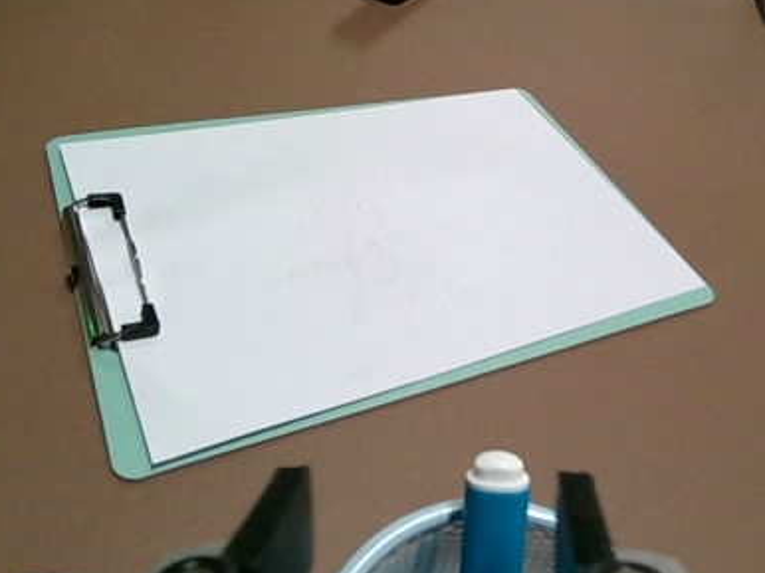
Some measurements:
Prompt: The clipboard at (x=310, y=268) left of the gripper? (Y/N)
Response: Y

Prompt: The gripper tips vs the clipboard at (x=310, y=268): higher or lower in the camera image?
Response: lower

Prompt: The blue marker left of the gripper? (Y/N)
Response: N

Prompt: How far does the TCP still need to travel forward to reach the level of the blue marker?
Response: 0.5 cm

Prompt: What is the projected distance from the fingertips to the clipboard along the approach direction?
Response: 22.0 cm

